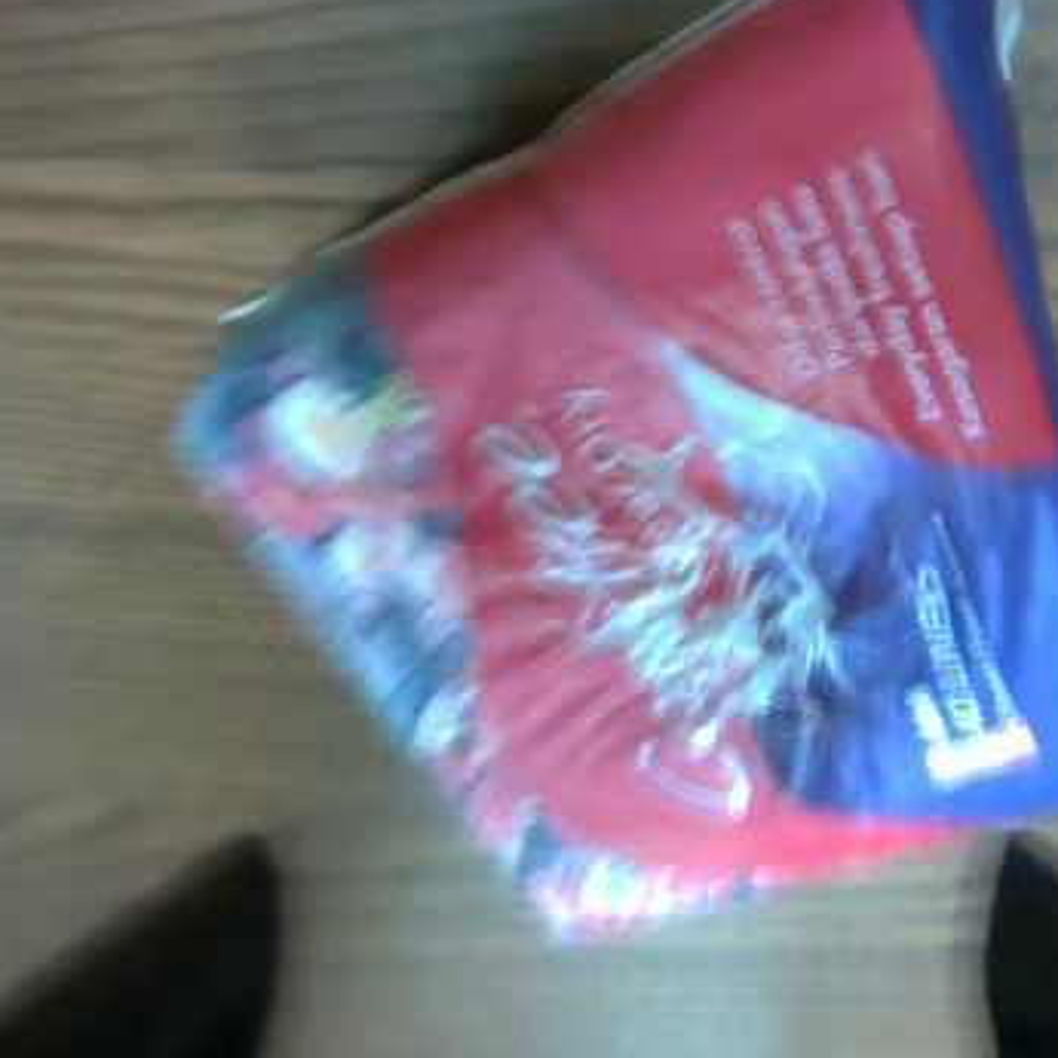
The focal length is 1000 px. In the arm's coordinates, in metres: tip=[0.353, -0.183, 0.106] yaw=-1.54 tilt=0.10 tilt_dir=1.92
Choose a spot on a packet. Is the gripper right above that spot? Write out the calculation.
Packet: at (633, 452)
Where the gripper would land: (644, 592)
Gap right in the image ≈ -0.001 m
Gap up in the image ≈ 0.022 m
Image right, in the arm's axes = (cos(yaw), sin(yaw)) = (cos(-1.54), sin(-1.54)) = (0.031, -1.000)
Image up, in the arm's axes = (-sin(yaw), cos(yaw)) = (1.000, 0.031)
Move = gap right · image right + gap up · image up = -0.001 · (0.031, -1.000) + 0.022 · (1.000, 0.031) = (0.022, 0.002) m
New position = tip + move = (0.353, -0.183) + (0.022, 0.002) = (0.375, -0.181) m
Distance to move = √(0.022² + 0.002²) = 0.022 m
Lined up (within 0.02 m)? 0.022 ≥ 0.02, so no
